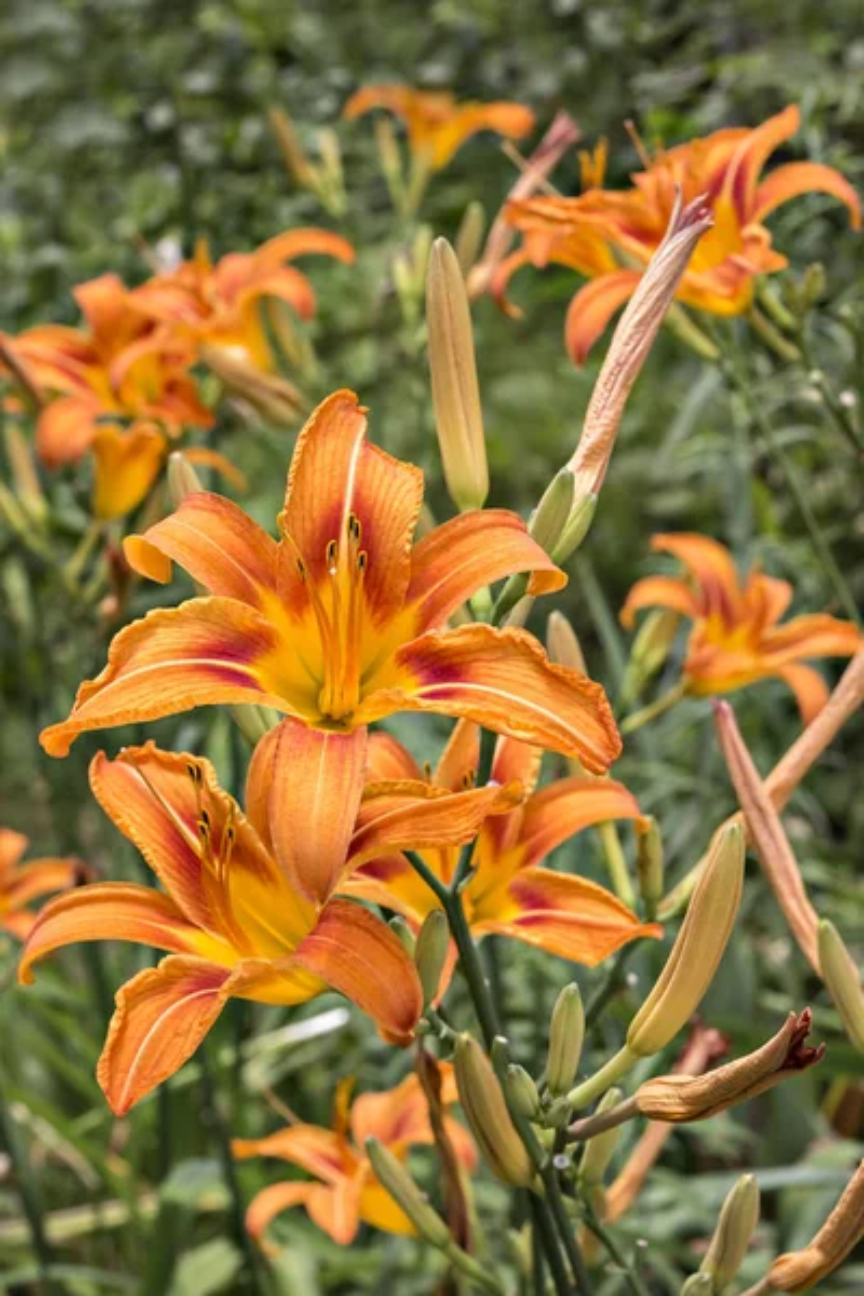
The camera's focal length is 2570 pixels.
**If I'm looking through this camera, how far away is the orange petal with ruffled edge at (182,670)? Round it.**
about 54 centimeters

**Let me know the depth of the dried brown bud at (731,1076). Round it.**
about 51 centimeters

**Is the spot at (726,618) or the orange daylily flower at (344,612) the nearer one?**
the orange daylily flower at (344,612)

